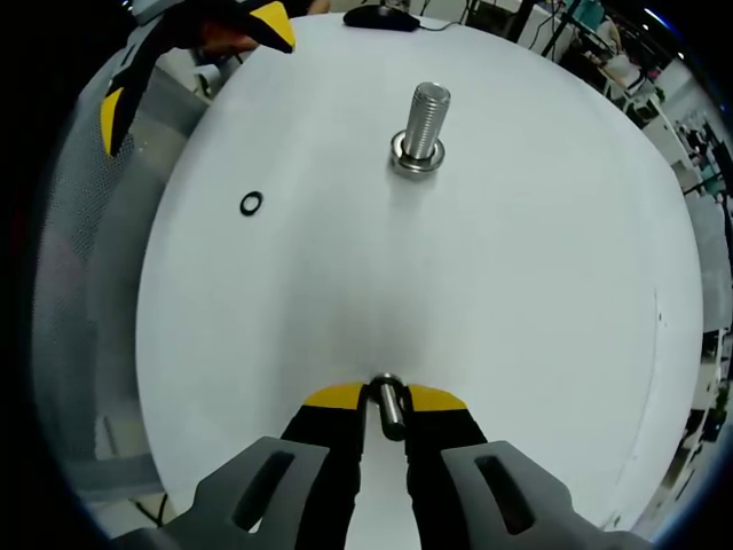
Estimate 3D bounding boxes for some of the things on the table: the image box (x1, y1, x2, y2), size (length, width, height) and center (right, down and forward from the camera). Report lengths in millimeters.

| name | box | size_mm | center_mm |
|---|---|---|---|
| silver metal bolt | [392, 82, 450, 176] | [32, 28, 67] | [32, -79, 124] |

